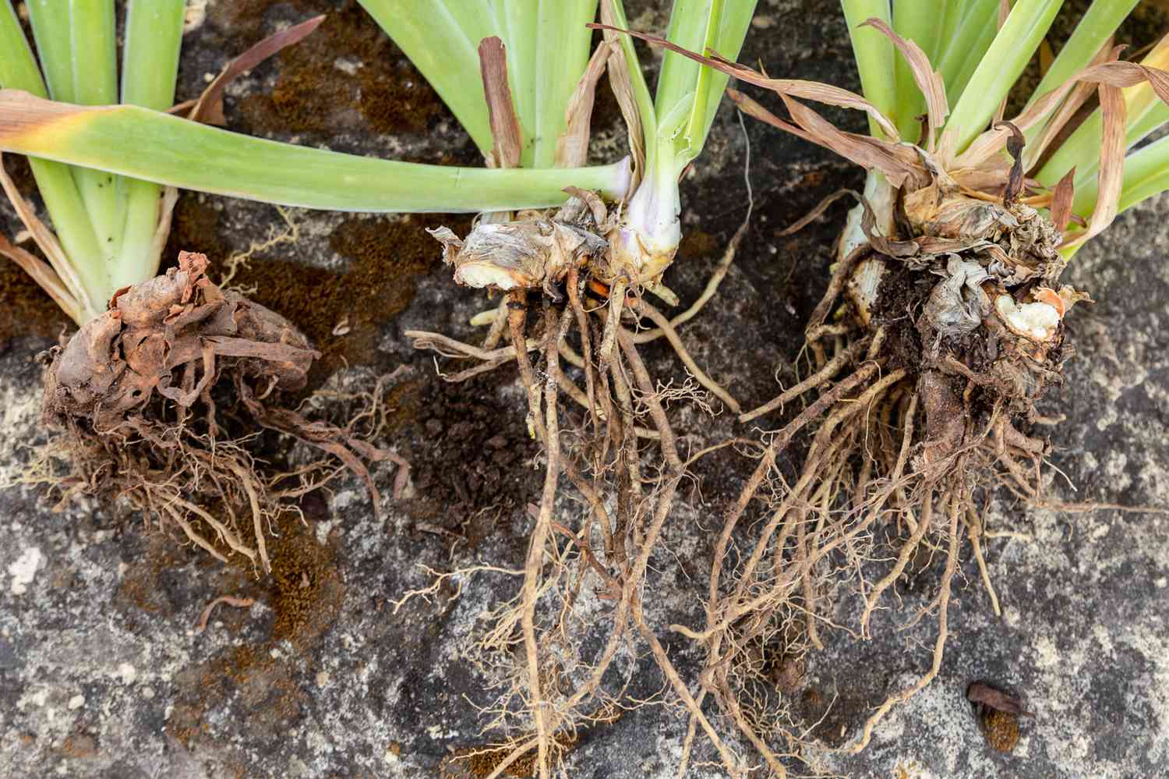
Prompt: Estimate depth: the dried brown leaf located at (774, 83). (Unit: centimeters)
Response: 29 centimeters

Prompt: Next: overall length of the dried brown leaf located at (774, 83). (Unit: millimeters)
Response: 87 millimeters

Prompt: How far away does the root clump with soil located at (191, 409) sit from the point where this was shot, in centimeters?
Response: 33 centimeters

